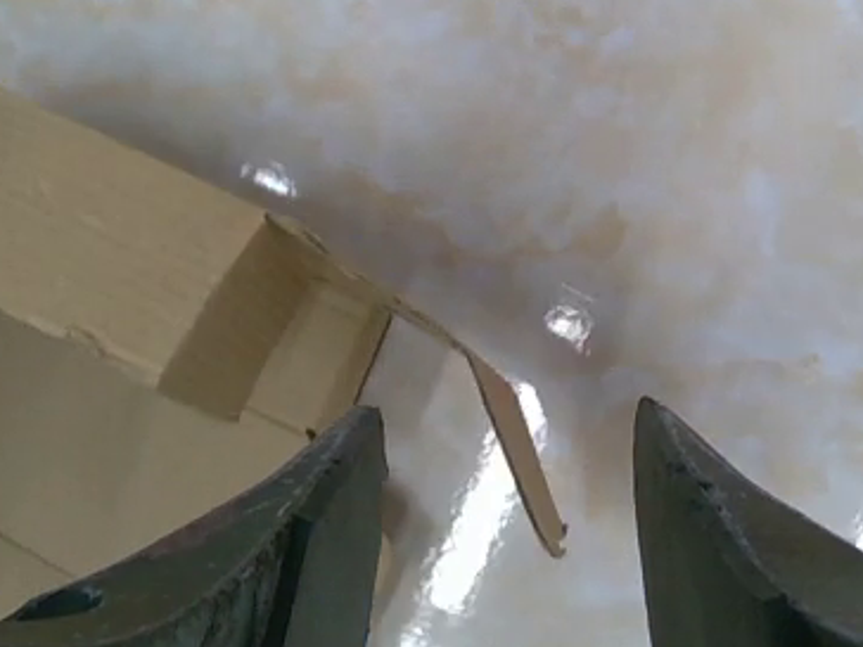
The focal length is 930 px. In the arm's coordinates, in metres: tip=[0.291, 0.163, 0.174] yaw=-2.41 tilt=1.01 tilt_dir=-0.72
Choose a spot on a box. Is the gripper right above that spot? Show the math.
Box: pixel (20, 439)
Spot straight below the gripper: (607, 421)
Offset right in the image ≈ -0.216 m
Offset up in the image ≈ -0.007 m
Image right, in the arm's axes = (cos(yaw), sin(yaw)) = (cos(-2.41), sin(-2.41)) = (-0.744, -0.668)
Image up, in the arm's axes = (-sin(yaw), cos(yaw)) = (0.668, -0.744)
Move = offset right × image right + offset up × image up = -0.216 × (-0.744, -0.668) + (-0.007) × (0.668, -0.744) = (0.156, 0.149) m
Goal = tip + move = (0.291, 0.163) + (0.156, 0.149) = (0.447, 0.312) m
Distance to move = √(0.156² + 0.149²) = 0.216 m
Lined up (within 0.02 m)? 0.216 ≥ 0.02, so no
